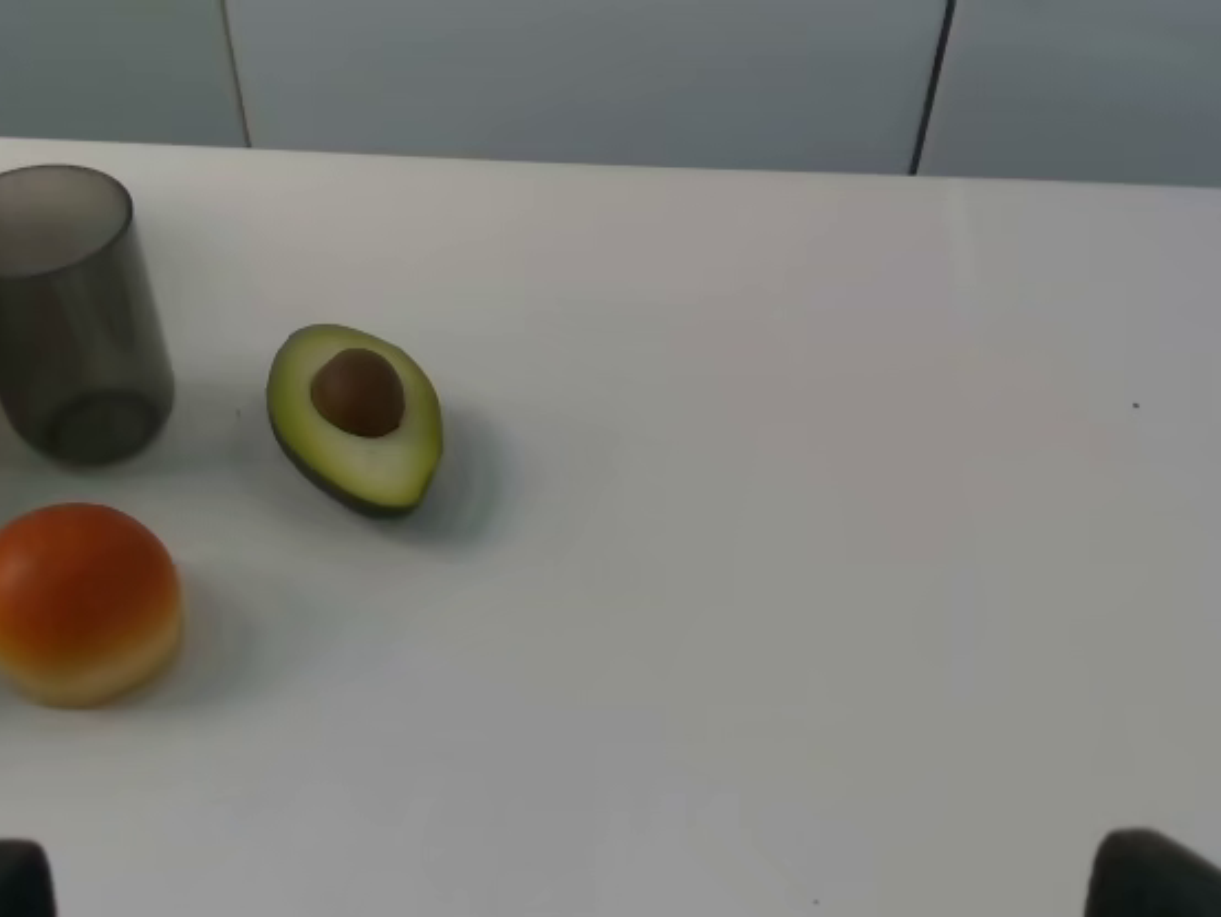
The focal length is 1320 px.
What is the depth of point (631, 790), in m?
0.328
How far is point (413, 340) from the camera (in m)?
0.447
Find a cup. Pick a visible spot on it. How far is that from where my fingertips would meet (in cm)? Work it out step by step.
Where the fingertips would meet: at (571, 878), depth ≈ 12.0 cm
Cup: at (58, 309), depth ≈ 36.0 cm
Forward = object depth − fingertip depth = 36.0 − 12.0 = 24.0 cm
Right of the fingertips ≈ -12.9 cm
Down from the fingertips ≈ -9.2 cm
Distance = √(forward² + right² + down²) = √(24.0² + (-12.9)² + (-9.2)²) = 28.8 cm
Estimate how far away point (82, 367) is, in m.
0.381
